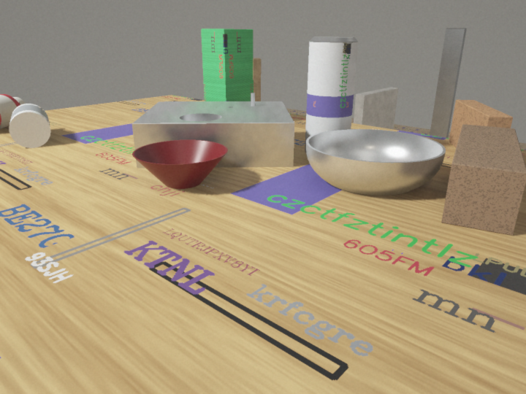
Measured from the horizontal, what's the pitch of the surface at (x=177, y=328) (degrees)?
0°.
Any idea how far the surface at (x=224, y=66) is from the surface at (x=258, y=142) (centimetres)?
20.7 centimeters.
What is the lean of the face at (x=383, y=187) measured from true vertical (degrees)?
39°.
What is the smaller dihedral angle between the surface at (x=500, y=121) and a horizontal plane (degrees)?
90°.
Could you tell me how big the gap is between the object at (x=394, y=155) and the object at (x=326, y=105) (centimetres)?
0.5 centimeters.
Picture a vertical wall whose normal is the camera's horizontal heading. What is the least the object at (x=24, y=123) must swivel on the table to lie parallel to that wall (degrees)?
63°.
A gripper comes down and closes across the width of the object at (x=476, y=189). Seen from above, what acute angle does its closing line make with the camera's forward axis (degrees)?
63°.
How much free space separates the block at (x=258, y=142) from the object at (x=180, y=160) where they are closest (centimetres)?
0.4 centimeters.
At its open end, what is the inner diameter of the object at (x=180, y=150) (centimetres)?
8.7 centimeters.
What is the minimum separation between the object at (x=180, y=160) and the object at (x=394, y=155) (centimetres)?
7.7 centimeters.
